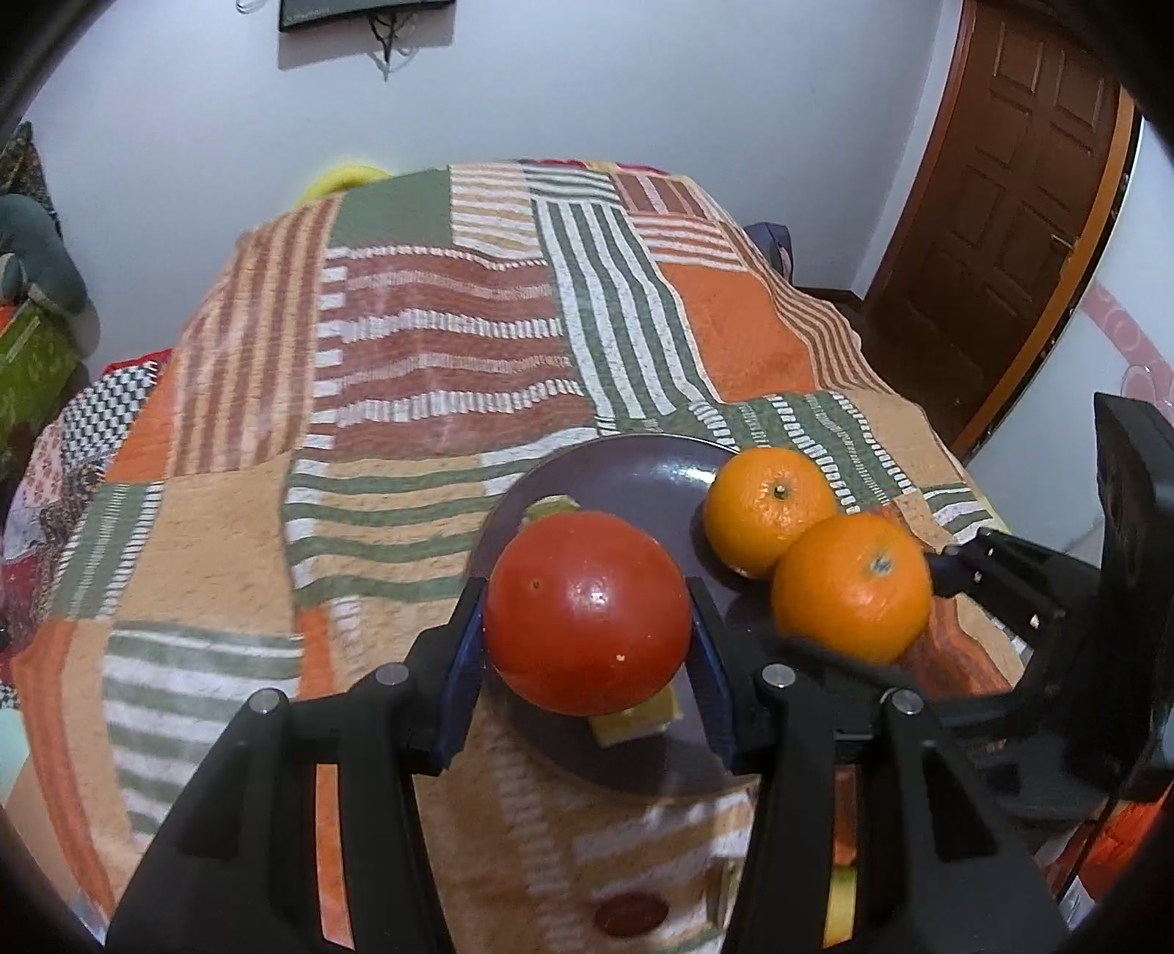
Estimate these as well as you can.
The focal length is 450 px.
Suppose the image were accidentally flipped horizontally. Would the small orange at <768, 494> then show up to the right or left of the tomato at <588, 621>?
Answer:
Left
If a visual-servo error is the small orange at <768, 494>'s pixel position minus the tomato at <588, 621>'s, does the x part of that error point right or left?
Answer:
Right
Where would you grab the striped patchwork cloth at <401, 343>, its left or right side, to pull it out toward the nearest side edge of the image?
Answer:
Left
